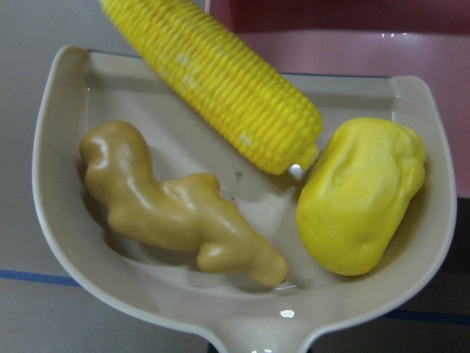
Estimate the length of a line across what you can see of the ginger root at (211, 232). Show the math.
True size ≈ 14.1 cm
Edge pixels: (79, 151), (286, 278)
Size in the image = √((286 − 79)² + (278 − 151)²) = 243 px
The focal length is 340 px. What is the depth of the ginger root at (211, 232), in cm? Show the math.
Distance = focal length × true size ÷ size in the image = 340 × 14.1 ÷ 243 = 19.7 cm
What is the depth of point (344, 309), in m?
0.17
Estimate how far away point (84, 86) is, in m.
0.23
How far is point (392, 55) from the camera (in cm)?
34.7
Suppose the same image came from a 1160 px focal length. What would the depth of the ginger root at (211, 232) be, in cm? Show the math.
Distance = focal length × true size ÷ size in the image = 1160 × 14.1 ÷ 243 = 67.3 cm
